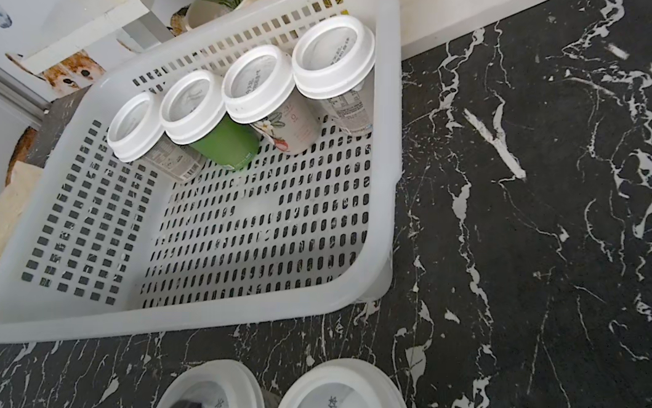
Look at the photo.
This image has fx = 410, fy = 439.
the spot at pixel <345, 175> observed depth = 36.3 cm
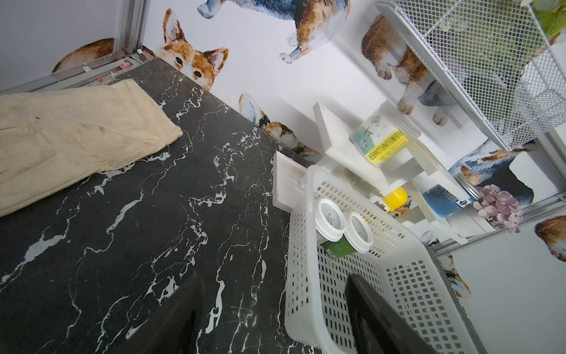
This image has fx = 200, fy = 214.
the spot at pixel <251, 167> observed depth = 41.9 cm
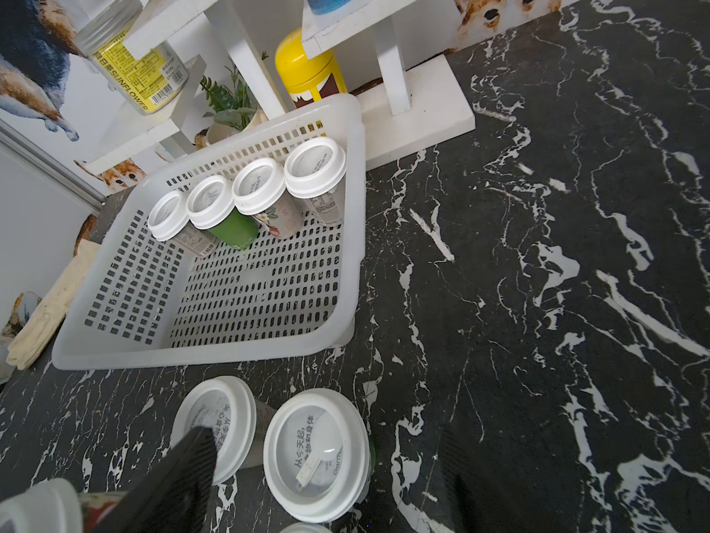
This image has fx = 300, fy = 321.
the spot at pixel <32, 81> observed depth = 50.1 cm
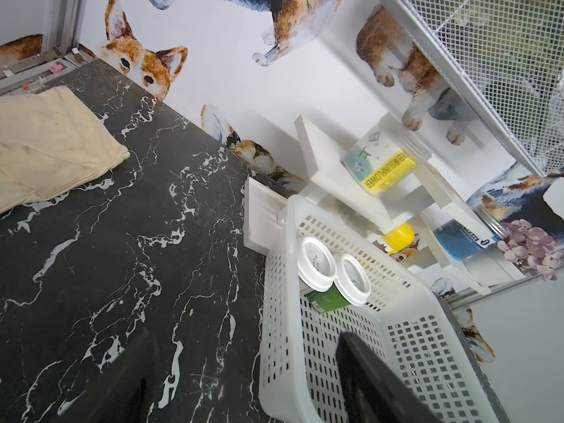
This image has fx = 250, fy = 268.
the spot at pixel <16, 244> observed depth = 19.1 cm
